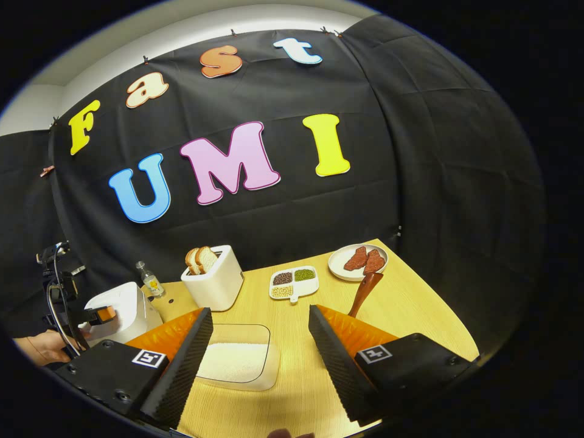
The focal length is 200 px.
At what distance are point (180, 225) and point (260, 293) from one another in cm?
48.7

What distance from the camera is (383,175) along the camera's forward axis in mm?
850

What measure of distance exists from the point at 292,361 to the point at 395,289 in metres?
0.34

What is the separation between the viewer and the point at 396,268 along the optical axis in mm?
538

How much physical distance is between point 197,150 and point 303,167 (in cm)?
44.1

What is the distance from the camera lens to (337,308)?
0.45 m

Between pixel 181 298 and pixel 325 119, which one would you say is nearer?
pixel 181 298

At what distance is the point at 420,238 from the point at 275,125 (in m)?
0.90

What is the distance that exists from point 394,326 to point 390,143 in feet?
2.90

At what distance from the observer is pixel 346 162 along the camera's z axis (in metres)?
0.80

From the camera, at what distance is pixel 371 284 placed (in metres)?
0.28

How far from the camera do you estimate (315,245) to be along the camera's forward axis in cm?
87.5

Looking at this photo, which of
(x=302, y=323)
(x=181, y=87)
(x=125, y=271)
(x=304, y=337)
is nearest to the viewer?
(x=304, y=337)

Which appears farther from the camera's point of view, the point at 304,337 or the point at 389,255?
the point at 389,255

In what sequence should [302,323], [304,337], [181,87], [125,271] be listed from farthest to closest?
[125,271]
[181,87]
[302,323]
[304,337]

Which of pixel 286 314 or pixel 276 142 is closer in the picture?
pixel 286 314

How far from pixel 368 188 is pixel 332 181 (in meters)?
0.19

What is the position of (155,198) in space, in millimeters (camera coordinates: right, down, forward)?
(-595, -109, 698)

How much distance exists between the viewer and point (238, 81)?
61.8 cm

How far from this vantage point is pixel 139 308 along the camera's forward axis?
0.31 meters

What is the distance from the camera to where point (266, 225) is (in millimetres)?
811

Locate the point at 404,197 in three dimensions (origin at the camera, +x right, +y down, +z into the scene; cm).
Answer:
(58.1, -12.5, 86.7)

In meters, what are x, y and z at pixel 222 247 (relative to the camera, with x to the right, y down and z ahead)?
(-0.240, 0.115, 0.637)
